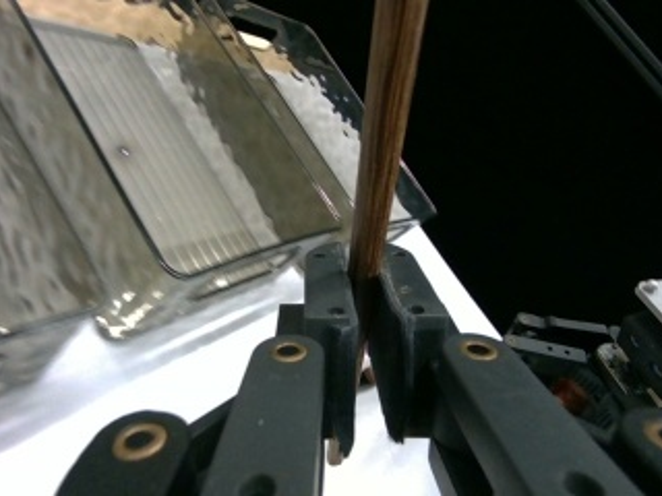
**Question:** Could you work out the distance between point (265, 197) and the stick at (387, 135) (centimeters)?
**Answer:** I get 28.4 cm.

**Question:** Is it the case that point (272, 120) lies farther from the camera than the stick at (387, 135)? Answer yes or no.
**Answer:** yes

**Question:** At what distance from the camera does point (129, 306) appear (centimeters)?
**Answer:** 21.6 cm or so.

**Question:** which is deeper point (265, 197) or point (392, 348)
**Answer:** Point (265, 197) is more distant.

**Question:** Depth-wise, which is further back, point (420, 296) or point (19, 255)?
**Answer:** The more distant is point (19, 255).

**Question:** Tell me how far into the scene point (187, 414) sits, measured from the camera. In centimeters, please.
**Answer:** About 24.5 cm.

